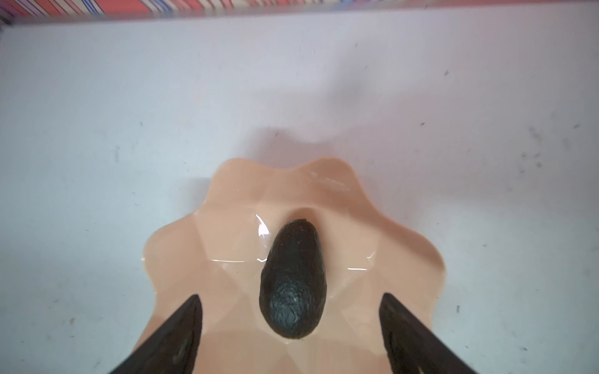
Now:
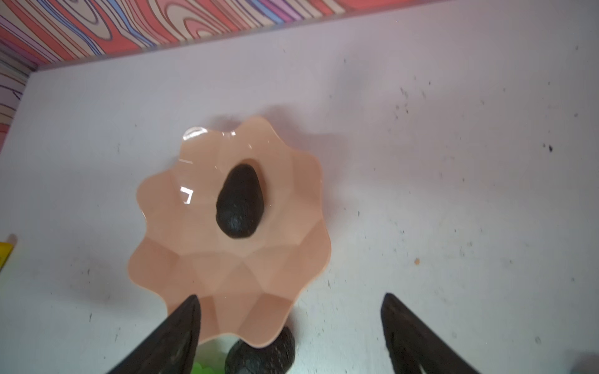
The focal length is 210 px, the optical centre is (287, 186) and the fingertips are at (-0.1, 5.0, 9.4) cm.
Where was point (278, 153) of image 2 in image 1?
[354, 210]
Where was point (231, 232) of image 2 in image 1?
[281, 329]
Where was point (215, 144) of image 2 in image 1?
[261, 182]
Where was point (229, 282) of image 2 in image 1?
out of view
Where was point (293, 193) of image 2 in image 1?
[374, 272]
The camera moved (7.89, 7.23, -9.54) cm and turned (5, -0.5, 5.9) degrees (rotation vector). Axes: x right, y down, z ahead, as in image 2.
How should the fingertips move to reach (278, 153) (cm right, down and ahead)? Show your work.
Same point in image 1: (354, 210)
Lens distortion: small
Corrected for the turn = (354, 210) rotated by (-5, 0.5, -5.9) degrees = (360, 222)
Parallax in x = 360 − 278 = 82 px
Pixels from centre = 360 − 287 = 73 px
Depth = (focal length × move right − pixels from centre × move ahead) / parallax = (210 × 7.89 − 73 × (-9.54)) / 82 = (1656.9 − (-696.42)) / 82 = 2353.32 / 82 = 28.7 cm
Right of the camera ≈ -1.3 cm
Down from the camera ≈ -4.2 cm
Offset = (right, down, depth) − fingertips = (-1.3, -4.2, 28.7) − (-0.1, 5.0, 9.4) = (-1.2, -9.2, 19.3) cm
Would the fingertips close on that exact spot? no
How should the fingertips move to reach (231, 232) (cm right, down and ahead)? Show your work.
Same point in image 1: (281, 329)
Lens distortion: small
Corrected for the turn = (281, 329) rotated by (-5, 0.5, -5.9) degrees = (299, 357)
Parallax in y = 357 − 232 = 125 px
Pixels from centre = 357 − 186 = 171 px
Depth = (focal length × move down − pixels from centre × move ahead) / parallax = (210 × 7.23 − 171 × (-9.54)) / 125 = (1518.3 − (-1631.34)) / 125 = 3149.64 / 125 = 25.2 cm
Right of the camera ≈ -6.7 cm
Down from the camera ≈ 5.3 cm
Offset = (right, down, depth) − fingertips = (-6.7, 5.3, 25.2) − (-0.1, 5.0, 9.4) = (-6.6, 0.3, 15.8) cm
Would the fingertips close on that exact spot? no
